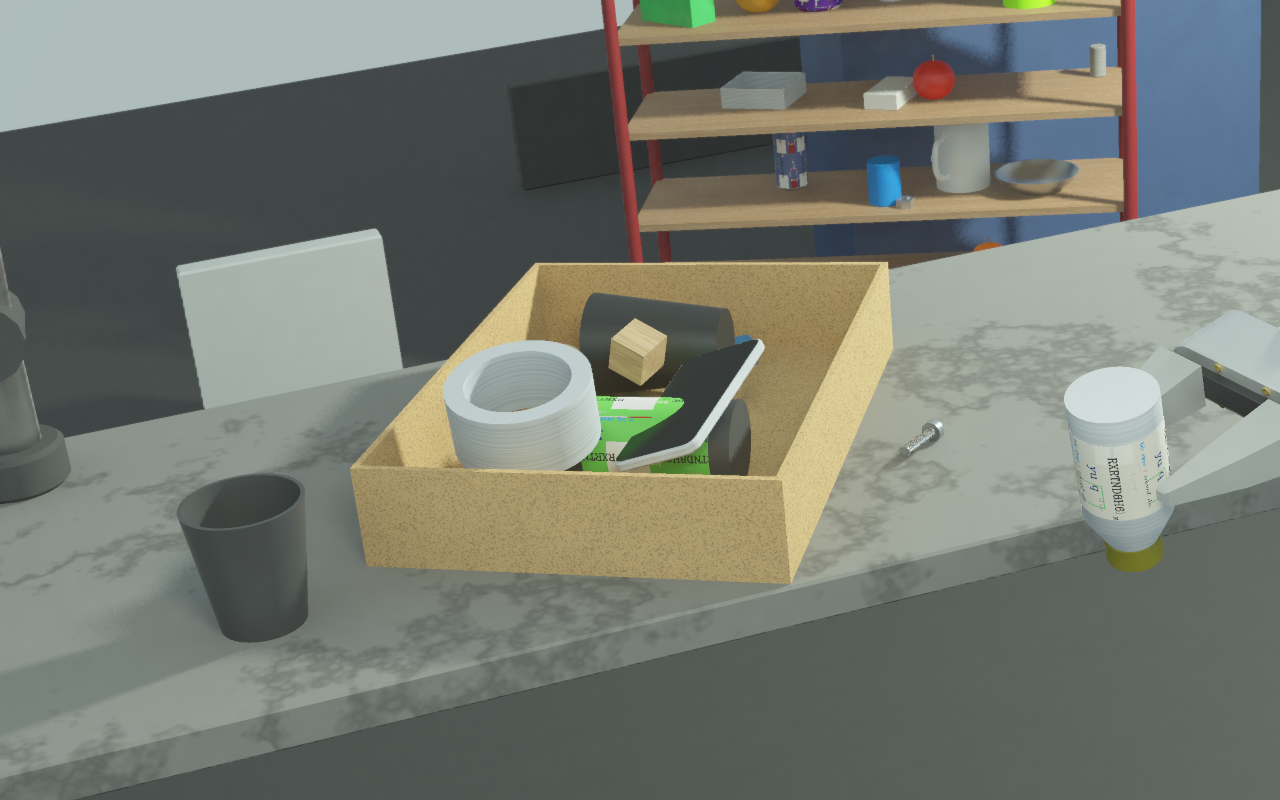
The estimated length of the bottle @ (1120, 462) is 0.11 m.
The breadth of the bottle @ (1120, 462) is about 0.05 m.
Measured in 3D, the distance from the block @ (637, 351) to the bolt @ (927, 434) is 0.23 m.
